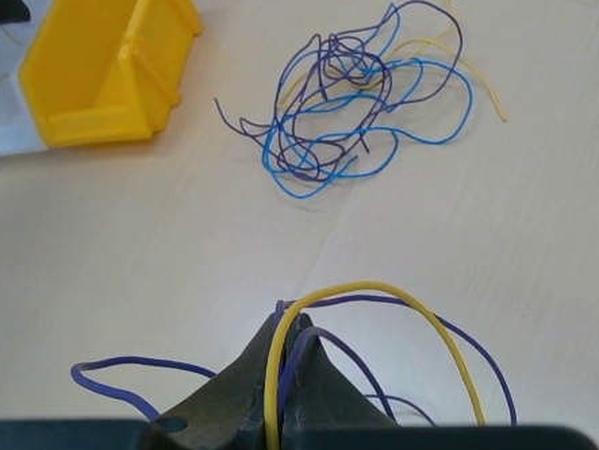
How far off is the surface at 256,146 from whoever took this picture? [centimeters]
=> about 43.9 centimeters
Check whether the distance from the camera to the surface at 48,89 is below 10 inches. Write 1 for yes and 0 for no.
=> 0
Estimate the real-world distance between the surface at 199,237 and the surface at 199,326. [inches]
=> about 2.9 inches
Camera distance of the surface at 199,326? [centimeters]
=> about 37.7 centimeters
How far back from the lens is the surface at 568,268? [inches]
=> about 11.9 inches
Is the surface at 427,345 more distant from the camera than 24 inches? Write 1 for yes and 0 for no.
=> 0
